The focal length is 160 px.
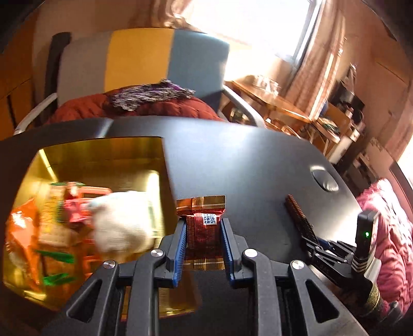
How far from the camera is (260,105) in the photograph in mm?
865

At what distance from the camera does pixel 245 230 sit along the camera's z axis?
24.8 cm

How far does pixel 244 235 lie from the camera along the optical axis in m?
0.24

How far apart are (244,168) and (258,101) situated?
722 millimetres

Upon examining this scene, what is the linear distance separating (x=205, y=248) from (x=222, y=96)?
103.9cm

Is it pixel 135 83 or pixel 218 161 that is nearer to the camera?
pixel 218 161

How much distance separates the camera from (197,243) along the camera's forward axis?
10.8 centimetres

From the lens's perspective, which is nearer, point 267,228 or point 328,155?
point 267,228

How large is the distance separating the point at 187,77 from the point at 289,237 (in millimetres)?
946

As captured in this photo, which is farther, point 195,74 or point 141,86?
point 195,74

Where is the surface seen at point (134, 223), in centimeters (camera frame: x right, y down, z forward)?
(-6.7, 4.2, 14.0)

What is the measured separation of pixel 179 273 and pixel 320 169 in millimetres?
628

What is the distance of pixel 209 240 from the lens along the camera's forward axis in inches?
4.24

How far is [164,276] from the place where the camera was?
0.206ft

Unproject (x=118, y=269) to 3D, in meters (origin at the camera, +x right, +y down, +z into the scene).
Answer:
(-0.044, 0.046, 0.064)

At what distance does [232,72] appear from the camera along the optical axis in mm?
1101

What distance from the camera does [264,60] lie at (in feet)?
3.42
